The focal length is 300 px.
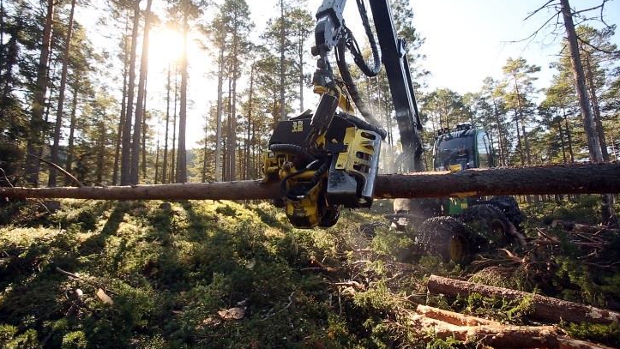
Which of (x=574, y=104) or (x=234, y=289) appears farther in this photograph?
(x=574, y=104)

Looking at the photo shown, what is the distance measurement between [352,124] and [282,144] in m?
0.64

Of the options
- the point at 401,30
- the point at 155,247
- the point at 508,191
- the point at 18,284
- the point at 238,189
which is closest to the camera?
the point at 508,191

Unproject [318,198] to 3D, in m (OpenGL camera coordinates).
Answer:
(0.07, -0.20, -2.52)

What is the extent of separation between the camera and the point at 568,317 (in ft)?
14.6

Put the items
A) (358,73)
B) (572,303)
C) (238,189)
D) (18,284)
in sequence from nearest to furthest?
(238,189)
(572,303)
(18,284)
(358,73)

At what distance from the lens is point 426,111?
39120 mm

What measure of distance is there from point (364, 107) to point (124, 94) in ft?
93.9

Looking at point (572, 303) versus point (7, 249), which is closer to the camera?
point (572, 303)

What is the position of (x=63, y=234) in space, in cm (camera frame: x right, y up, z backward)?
(-645, -157, -793)

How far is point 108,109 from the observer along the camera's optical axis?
95.7 feet

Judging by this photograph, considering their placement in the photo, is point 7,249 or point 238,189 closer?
point 238,189

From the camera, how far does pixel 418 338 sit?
4.32m

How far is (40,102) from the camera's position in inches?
532

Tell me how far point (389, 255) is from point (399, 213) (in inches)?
62.8

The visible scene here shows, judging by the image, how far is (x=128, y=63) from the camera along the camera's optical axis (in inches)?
1090

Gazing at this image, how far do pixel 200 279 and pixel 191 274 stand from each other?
0.73 feet

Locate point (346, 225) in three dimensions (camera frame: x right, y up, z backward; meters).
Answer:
(1.27, -1.78, -10.66)

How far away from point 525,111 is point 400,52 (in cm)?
4125

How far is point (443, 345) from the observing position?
3.98 m

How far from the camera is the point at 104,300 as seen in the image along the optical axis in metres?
5.13

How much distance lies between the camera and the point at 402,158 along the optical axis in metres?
7.40

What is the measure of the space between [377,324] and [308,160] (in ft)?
11.1
